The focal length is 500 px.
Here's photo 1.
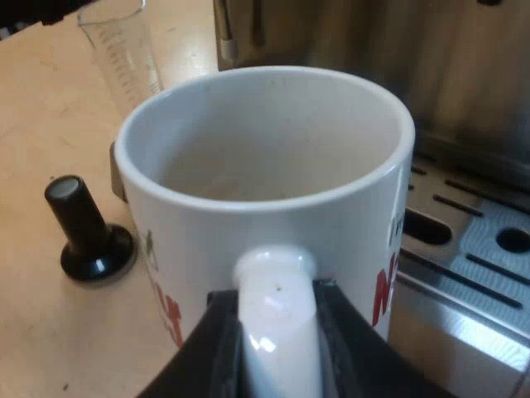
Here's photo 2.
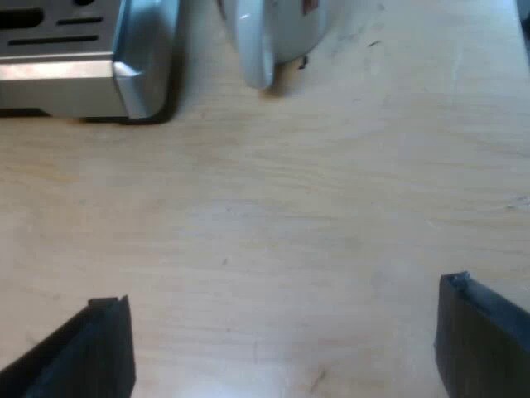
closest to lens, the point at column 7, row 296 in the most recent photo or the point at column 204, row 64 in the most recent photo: The point at column 7, row 296 in the most recent photo
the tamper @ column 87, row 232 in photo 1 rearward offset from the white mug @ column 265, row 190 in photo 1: 5.7 inches
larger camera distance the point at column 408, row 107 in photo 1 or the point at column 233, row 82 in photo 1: The point at column 408, row 107 in photo 1
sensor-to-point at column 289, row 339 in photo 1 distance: 3.7 inches
